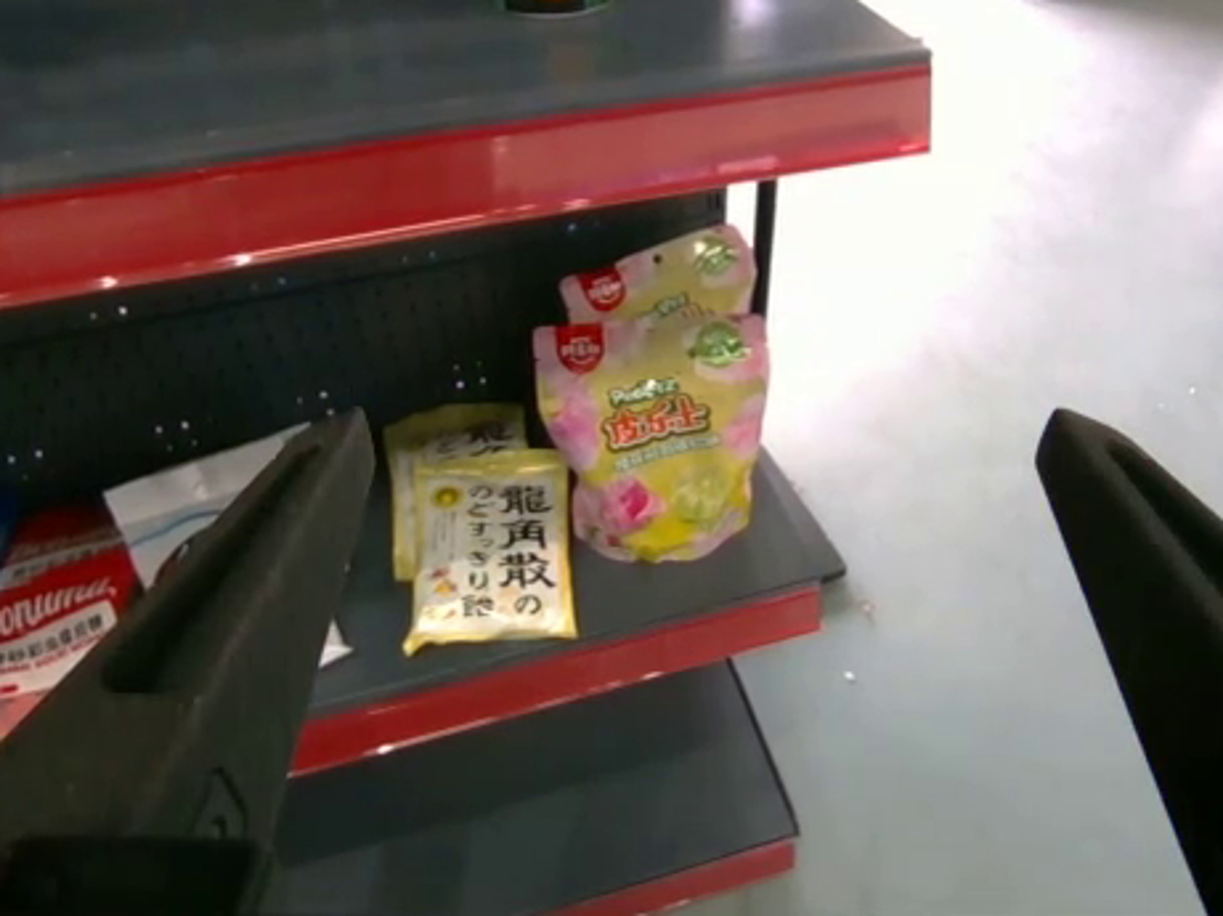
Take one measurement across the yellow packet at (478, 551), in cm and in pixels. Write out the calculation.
Physical span ≈ 12.1 cm
Endpoints: (421, 554), (570, 548)
Span in pixels = √((570 − 421)² + (554 − 548)²) = 149 px
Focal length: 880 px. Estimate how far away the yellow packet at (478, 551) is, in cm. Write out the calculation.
Depth = focal length × physical span ÷ span in pixels = 880 × 12.1 ÷ 149 = 71.5 cm
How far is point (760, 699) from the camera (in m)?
1.32
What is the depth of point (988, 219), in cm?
220.0
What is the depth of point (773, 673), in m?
1.35
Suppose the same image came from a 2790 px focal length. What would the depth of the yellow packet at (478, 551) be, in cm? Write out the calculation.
Depth = focal length × physical span ÷ span in pixels = 2790 × 12.1 ÷ 149 = 226.6 cm
